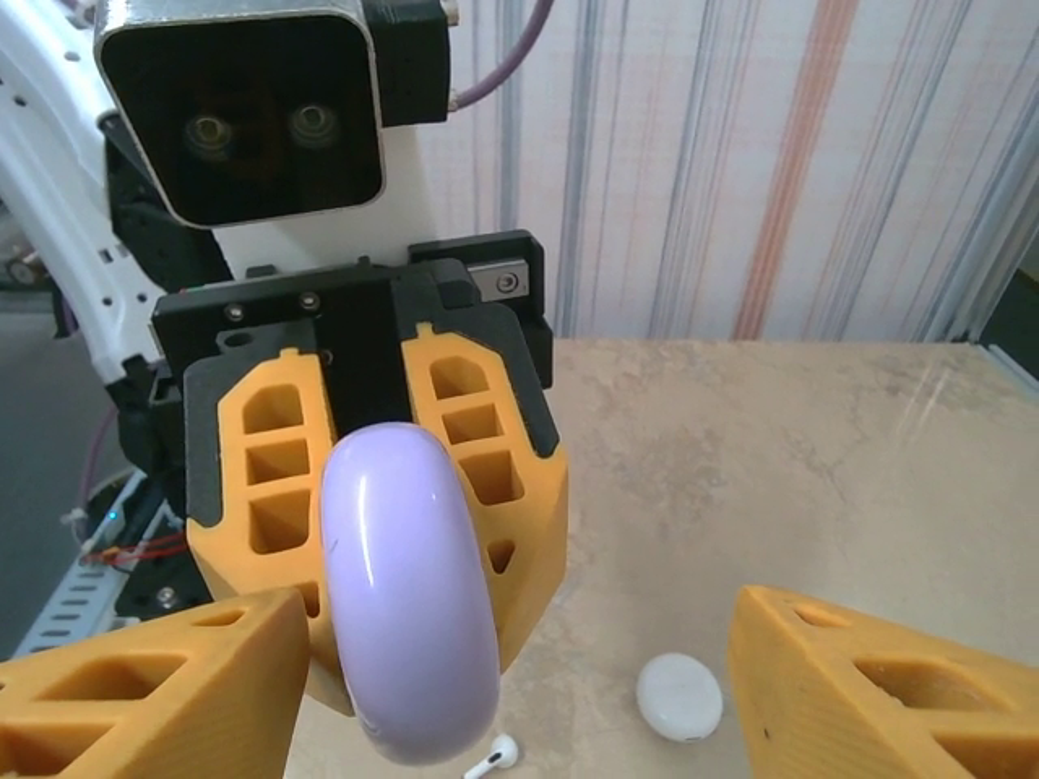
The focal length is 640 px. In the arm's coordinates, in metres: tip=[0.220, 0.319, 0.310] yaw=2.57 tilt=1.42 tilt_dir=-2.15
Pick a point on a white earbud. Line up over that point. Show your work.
White earbud: at (497, 757)
Spot straight below the gripper: (516, 650)
Gap right in the picture ~ 0.005 m, after correcting for the viewing angle (in raw pixels, the point is left of the landing spot)
Gap up in the picture ~ 0.109 m, after correcting for the viewing angle (in raw pixels, the point is below the landing spot)
Picture right, in the arm's axes = (cos(yaw), sin(yaw)) = (cos(2.57), sin(2.57)) = (-0.841, 0.541)
Picture up, in the arm's axes = (-sin(yaw), cos(yaw)) = (-0.541, -0.841)
Move = gap right * picture right + gap up * picture up = 0.005 * (-0.841, 0.541) + 0.109 * (-0.541, -0.841) = (-0.063, -0.089) m
Goal = tip + move = (0.220, 0.319) + (-0.063, -0.089) = (0.157, 0.230) m
Distance to move = sqrt((-0.063)**2 + (-0.089)**2) = 0.109 m
Lined up already (within 0.02 m)? 0.109 >= 0.02, so no
